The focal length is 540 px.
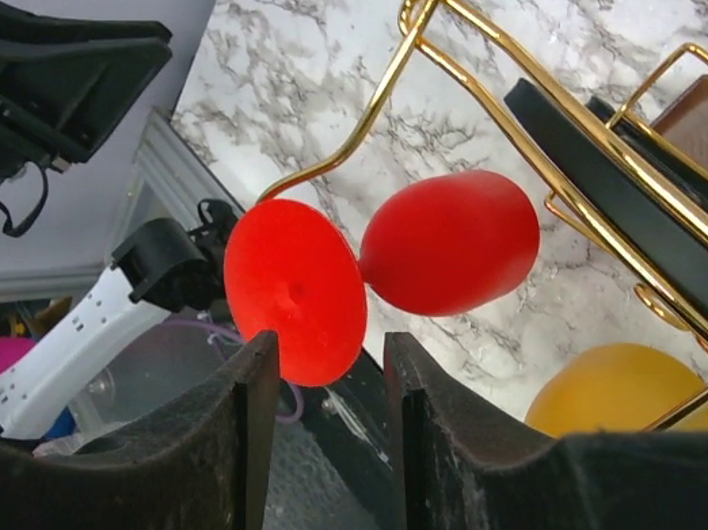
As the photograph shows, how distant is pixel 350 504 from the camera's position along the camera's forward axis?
1.794 feet

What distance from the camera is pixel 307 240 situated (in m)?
0.199

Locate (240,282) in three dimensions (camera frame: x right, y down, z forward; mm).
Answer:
(-48, 7, 225)

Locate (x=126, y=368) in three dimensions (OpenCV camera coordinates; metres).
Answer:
(-0.357, 0.162, 0.834)

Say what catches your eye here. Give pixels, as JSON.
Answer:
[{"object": "red plastic wine glass", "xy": [449, 241]}]

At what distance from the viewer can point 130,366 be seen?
82.4cm

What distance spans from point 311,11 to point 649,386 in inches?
18.69

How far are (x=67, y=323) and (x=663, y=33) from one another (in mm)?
557

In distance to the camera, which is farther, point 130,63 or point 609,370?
point 130,63

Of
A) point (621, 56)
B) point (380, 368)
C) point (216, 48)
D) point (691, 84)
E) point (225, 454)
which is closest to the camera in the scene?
point (225, 454)

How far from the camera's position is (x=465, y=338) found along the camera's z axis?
457mm

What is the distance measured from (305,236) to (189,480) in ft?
0.463

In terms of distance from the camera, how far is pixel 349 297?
0.191 m

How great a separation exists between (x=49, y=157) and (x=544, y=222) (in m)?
0.342

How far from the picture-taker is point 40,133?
0.308 metres

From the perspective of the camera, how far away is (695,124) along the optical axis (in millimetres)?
330

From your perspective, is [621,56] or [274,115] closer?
[621,56]

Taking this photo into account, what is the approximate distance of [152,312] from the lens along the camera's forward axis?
528 mm
